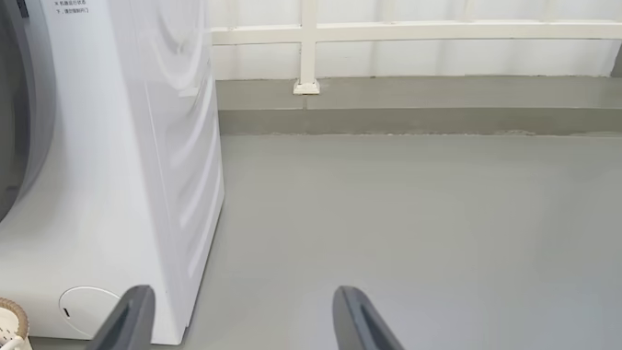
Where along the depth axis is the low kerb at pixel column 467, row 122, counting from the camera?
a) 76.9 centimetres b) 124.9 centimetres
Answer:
b) 124.9 centimetres
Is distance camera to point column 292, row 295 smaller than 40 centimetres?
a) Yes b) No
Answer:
b) No
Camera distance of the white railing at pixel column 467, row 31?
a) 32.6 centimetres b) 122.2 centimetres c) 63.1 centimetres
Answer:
b) 122.2 centimetres
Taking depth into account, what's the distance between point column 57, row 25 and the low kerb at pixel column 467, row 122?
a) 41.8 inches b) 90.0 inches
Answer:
a) 41.8 inches
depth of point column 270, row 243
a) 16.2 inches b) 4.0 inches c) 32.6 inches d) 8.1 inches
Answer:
c) 32.6 inches
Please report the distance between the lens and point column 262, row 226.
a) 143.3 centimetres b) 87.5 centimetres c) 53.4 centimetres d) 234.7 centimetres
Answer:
b) 87.5 centimetres
